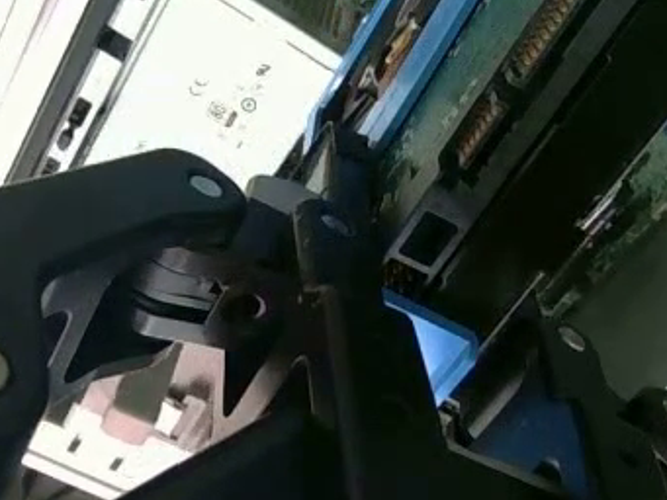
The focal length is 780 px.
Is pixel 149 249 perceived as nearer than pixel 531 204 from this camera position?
Yes

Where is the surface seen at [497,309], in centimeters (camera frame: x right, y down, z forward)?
(2.7, 1.0, 12.7)

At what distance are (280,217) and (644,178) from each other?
0.44m

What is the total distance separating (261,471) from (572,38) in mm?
74

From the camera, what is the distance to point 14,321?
2.96 inches

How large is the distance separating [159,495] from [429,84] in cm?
9.3

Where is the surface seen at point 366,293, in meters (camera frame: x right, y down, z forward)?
(0.004, 0.006, 0.099)

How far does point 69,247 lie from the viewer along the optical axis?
0.09 metres

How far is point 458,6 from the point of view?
0.441ft

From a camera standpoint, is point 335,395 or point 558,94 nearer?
point 335,395

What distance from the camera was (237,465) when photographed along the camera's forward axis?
75 millimetres

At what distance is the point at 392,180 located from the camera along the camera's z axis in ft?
0.44

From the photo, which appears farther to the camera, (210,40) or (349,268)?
(210,40)

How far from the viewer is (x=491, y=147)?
0.384 feet

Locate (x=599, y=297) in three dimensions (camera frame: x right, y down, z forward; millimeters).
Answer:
(184, 33, 530)

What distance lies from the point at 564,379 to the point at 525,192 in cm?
2.9

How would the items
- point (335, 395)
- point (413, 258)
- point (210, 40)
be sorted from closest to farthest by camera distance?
1. point (335, 395)
2. point (413, 258)
3. point (210, 40)

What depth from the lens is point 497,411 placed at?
12.2cm

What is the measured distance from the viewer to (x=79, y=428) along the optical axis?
675mm

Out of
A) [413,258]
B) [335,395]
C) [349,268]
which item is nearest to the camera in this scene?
[335,395]

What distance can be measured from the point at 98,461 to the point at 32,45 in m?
0.37

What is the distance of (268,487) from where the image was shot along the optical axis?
2.91 inches

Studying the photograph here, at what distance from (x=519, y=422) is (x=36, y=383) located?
0.07 m
